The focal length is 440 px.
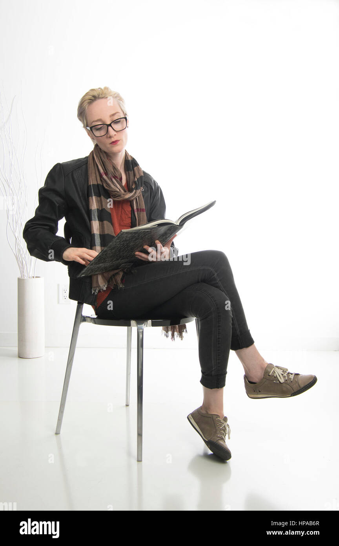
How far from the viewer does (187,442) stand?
142 centimetres

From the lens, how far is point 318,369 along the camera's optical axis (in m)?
2.38

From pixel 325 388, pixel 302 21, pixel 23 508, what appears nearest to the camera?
pixel 23 508

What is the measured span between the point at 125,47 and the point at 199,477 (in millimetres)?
2501

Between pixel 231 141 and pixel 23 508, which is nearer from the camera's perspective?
pixel 23 508

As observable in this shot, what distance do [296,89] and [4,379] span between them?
2373 millimetres

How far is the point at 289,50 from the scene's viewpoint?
2691 mm

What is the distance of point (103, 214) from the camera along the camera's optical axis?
142cm

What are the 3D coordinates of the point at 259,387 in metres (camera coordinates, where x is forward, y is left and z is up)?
(1.30, -0.27, -0.34)

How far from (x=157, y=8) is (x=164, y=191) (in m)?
1.12

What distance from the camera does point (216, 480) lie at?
1.17m

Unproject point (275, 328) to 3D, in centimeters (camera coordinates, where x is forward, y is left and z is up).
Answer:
(281, -68, -36)

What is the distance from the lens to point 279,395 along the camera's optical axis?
1289mm

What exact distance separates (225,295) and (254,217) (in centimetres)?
160

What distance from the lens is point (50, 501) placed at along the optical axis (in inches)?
42.1

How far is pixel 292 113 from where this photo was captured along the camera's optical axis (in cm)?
272

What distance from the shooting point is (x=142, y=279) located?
1325 millimetres

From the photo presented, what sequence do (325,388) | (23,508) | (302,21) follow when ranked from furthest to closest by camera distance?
(302,21) > (325,388) > (23,508)

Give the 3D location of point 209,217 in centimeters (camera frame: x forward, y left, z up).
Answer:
(277, -26, 35)

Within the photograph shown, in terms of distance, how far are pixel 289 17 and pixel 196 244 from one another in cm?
150

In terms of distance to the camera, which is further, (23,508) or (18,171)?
(18,171)

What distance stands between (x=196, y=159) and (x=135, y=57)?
28.9 inches
